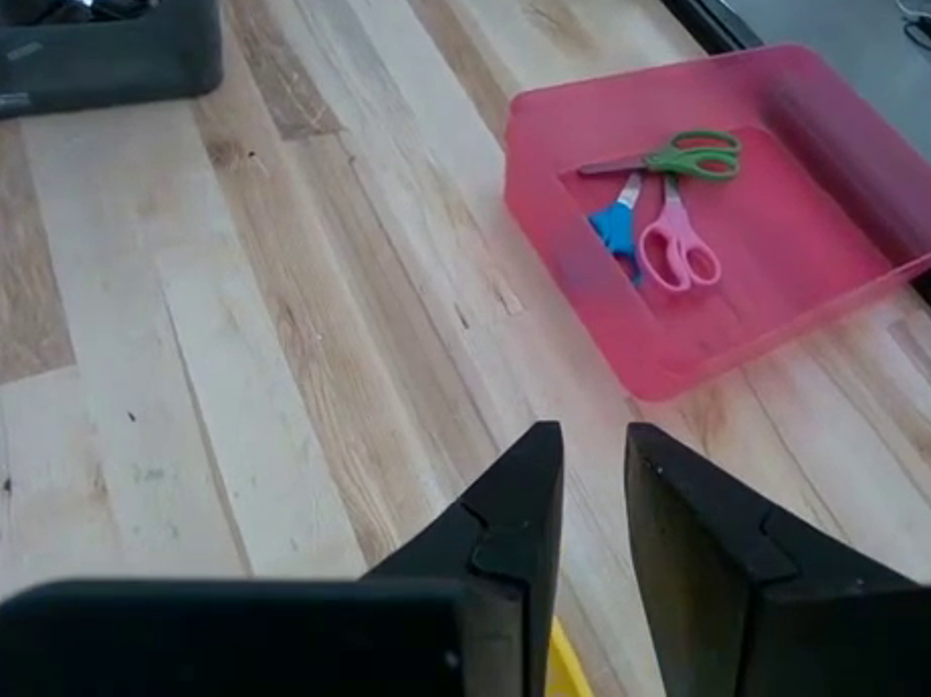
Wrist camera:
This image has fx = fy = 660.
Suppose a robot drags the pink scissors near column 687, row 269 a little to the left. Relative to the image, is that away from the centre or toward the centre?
toward the centre

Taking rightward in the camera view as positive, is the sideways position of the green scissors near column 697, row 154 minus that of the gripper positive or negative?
positive

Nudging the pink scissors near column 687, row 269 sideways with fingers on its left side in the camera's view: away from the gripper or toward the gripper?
away from the gripper

